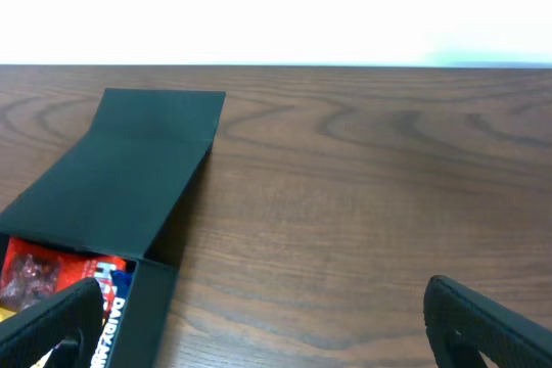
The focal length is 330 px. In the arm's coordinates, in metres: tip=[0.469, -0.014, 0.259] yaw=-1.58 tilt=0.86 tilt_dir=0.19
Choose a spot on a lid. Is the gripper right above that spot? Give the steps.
Lid: at (94, 208)
Where the gripper would land: (317, 319)
Error right in the image ≈ -0.233 m
Error up in the image ≈ 0.112 m
Image right, in the arm's axes = (cos(yaw), sin(yaw)) = (cos(-1.58), sin(-1.58)) = (-0.009, -1.000)
Image up, in the arm's axes = (-sin(yaw), cos(yaw)) = (1.000, -0.009)
Move = error right × image right + error up × image up = -0.233 × (-0.009, -1.000) + 0.112 × (1.000, -0.009) = (0.114, 0.232) m
Goal = tip + move = (0.469, -0.014) + (0.114, 0.232) = (0.583, 0.218) m
Length of the move = √(0.114² + 0.232²) = 0.258 m
Lined up (within 0.02 m)? 0.258 ≥ 0.02, so no
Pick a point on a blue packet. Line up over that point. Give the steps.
Blue packet: at (122, 277)
Where the gripper would land: (317, 319)
Error right in the image ≈ -0.186 m
Error up in the image ≈ 0.037 m
Image right, in the arm's axes = (cos(yaw), sin(yaw)) = (cos(-1.58), sin(-1.58)) = (-0.009, -1.000)
Image up, in the arm's axes = (-sin(yaw), cos(yaw)) = (1.000, -0.009)
Move = error right × image right + error up × image up = -0.186 × (-0.009, -1.000) + 0.037 × (1.000, -0.009) = (0.039, 0.186) m
Goal = tip + move = (0.469, -0.014) + (0.039, 0.186) = (0.508, 0.172) m
Length of the move = √(0.039² + 0.186²) = 0.190 m
Lined up to begin with (within 0.02 m)? 0.190 ≥ 0.02, so no
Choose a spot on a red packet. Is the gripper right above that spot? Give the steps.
Red packet: at (42, 270)
Where the gripper would land: (317, 319)
Error right in the image ≈ -0.289 m
Error up in the image ≈ 0.046 m
Image right, in the arm's axes = (cos(yaw), sin(yaw)) = (cos(-1.58), sin(-1.58)) = (-0.009, -1.000)
Image up, in the arm's axes = (-sin(yaw), cos(yaw)) = (1.000, -0.009)
Move = error right × image right + error up × image up = -0.289 × (-0.009, -1.000) + 0.046 × (1.000, -0.009) = (0.049, 0.289) m
Goal = tip + move = (0.469, -0.014) + (0.049, 0.289) = (0.518, 0.275) m
Length of the move = √(0.049² + 0.289²) = 0.293 m
Lined up (within 0.02 m)? 0.293 ≥ 0.02, so no
